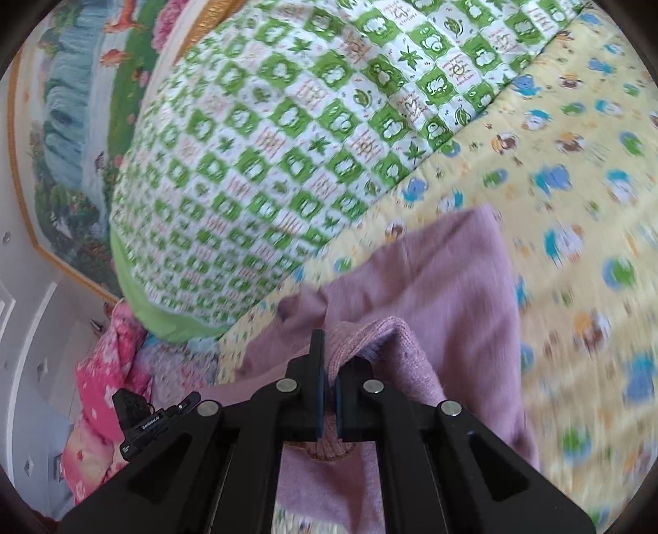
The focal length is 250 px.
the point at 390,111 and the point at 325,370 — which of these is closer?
the point at 325,370

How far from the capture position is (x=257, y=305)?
1.787ft

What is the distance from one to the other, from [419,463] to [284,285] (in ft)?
1.438

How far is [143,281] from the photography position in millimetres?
508

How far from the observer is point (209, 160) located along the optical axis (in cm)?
28.9

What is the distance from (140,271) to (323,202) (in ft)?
1.530

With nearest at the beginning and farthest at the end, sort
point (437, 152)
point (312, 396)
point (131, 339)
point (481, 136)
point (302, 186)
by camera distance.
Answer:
point (312, 396) < point (481, 136) < point (437, 152) < point (302, 186) < point (131, 339)

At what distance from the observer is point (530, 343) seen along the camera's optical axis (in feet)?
0.475

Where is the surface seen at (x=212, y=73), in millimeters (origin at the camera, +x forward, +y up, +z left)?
(213, 250, 137)

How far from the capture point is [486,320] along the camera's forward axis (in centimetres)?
14.4

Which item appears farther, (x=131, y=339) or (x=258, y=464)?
(x=131, y=339)

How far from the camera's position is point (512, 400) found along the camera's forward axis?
113 millimetres

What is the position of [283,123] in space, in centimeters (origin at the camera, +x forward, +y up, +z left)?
(25.5, 17.8, 4.7)

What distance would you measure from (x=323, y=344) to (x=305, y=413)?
0.116 ft

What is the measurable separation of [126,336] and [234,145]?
0.737m

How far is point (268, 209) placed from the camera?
13.75 inches

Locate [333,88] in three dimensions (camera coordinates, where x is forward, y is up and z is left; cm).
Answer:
(22.4, 20.8, -1.1)

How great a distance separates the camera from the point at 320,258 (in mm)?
405

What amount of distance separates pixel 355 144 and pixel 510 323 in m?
0.250

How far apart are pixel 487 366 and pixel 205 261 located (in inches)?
17.99

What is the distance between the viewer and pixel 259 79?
8.63 inches

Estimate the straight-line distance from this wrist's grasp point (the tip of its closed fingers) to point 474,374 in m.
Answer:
0.103

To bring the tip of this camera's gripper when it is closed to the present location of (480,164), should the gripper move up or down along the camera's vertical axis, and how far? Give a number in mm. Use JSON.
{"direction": "up", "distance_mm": 154}

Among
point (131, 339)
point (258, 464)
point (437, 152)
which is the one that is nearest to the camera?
point (258, 464)

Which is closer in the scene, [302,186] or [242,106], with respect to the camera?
[242,106]

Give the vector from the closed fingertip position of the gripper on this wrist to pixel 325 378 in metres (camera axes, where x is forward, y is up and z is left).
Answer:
(-0.039, -0.003, 0.000)

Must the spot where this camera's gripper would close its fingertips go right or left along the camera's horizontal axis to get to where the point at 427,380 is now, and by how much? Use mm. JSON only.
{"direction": "right", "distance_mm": 47}
